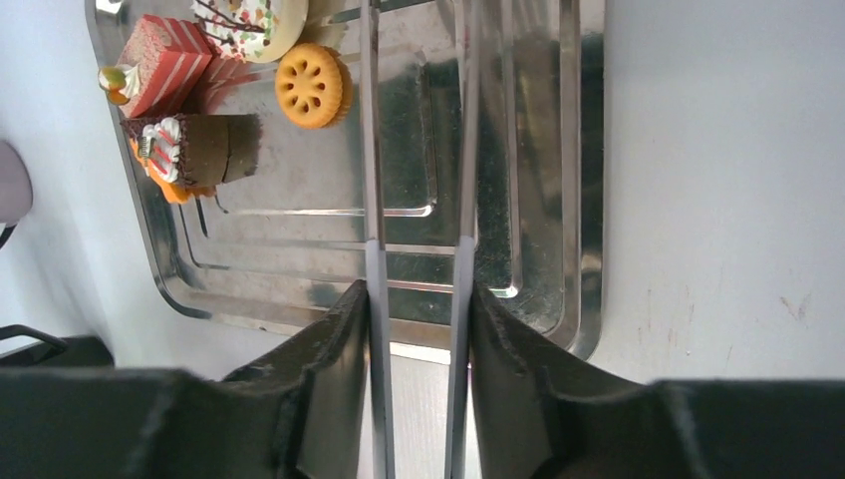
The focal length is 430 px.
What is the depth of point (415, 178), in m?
0.237
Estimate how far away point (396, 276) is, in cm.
26.0
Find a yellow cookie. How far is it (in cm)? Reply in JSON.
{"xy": [311, 84], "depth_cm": 23.8}
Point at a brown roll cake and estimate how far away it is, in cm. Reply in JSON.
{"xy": [205, 148], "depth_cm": 27.8}
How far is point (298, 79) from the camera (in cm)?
24.1
